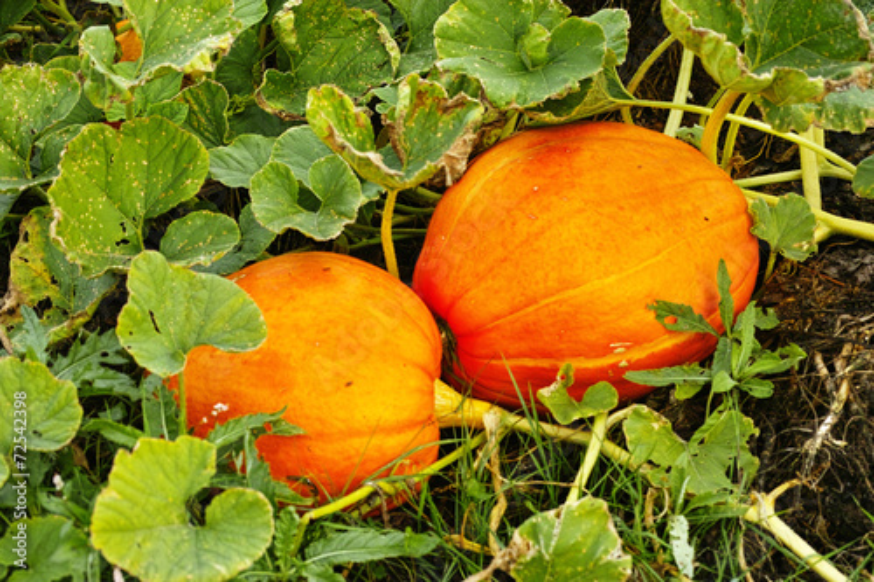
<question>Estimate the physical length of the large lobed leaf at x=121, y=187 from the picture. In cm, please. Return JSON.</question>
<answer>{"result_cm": 16}</answer>
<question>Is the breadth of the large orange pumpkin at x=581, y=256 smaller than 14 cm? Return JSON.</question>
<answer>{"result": false}</answer>
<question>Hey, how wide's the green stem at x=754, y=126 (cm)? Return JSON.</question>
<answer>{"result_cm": 1}</answer>
